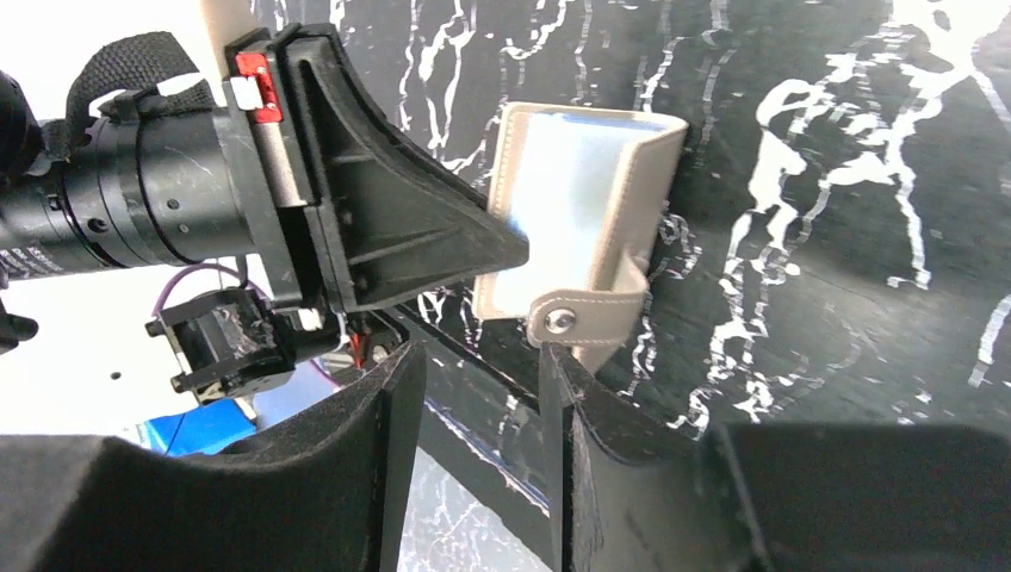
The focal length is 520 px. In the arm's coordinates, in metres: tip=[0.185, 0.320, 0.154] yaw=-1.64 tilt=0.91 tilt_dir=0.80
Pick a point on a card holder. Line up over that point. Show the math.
Card holder: pixel (584, 157)
Where the gripper would land: (614, 292)
Error right in the picture ~ -0.024 m
Error up in the picture ~ 0.048 m
Picture right, in the arm's axes = (cos(yaw), sin(yaw)) = (cos(-1.64), sin(-1.64)) = (-0.069, -0.998)
Picture up, in the arm's axes = (-sin(yaw), cos(yaw)) = (0.998, -0.069)
Move = error right * picture right + error up * picture up = -0.024 * (-0.069, -0.998) + 0.048 * (0.998, -0.069) = (0.050, 0.021) m
New position = tip + move = (0.185, 0.320) + (0.050, 0.021) = (0.235, 0.341) m
Length of the move = sqrt(0.050**2 + 0.021**2) = 0.054 m
Already lined up (within 0.02 m)? 0.054 >= 0.02, so no
